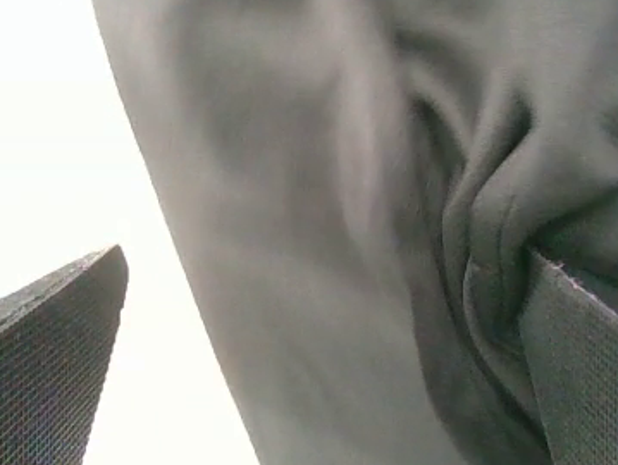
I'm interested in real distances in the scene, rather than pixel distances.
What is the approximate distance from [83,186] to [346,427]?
0.401ft

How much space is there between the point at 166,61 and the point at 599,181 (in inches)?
4.62

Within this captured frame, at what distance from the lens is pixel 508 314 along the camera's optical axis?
0.142 meters

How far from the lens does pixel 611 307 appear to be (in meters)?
0.104

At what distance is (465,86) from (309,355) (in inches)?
3.34

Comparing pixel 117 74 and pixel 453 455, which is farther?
pixel 117 74

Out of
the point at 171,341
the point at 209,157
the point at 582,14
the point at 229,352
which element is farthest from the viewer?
the point at 171,341

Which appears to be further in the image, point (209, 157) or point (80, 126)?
point (80, 126)

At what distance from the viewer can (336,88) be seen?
6.15 inches

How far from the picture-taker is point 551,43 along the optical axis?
12.2 cm

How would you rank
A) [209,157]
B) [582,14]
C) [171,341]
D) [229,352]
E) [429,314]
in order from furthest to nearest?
[171,341] → [229,352] → [209,157] → [429,314] → [582,14]

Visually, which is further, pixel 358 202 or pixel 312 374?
pixel 312 374

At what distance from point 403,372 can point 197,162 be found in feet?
0.259

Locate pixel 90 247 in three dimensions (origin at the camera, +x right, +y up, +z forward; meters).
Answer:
(-0.078, -0.005, 0.243)

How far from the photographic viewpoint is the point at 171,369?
239 mm

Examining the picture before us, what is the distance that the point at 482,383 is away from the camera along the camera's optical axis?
0.152m

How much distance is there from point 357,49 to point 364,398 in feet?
0.286

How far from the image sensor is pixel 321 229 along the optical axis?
0.171 m

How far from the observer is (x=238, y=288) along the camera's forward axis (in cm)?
19.5

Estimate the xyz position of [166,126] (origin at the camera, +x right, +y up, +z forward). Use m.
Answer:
(-0.040, 0.030, 0.191)

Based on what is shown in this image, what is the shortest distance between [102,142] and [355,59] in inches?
4.20

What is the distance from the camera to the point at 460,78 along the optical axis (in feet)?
0.452

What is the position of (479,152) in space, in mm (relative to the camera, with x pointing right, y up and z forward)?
(34, 16, 134)
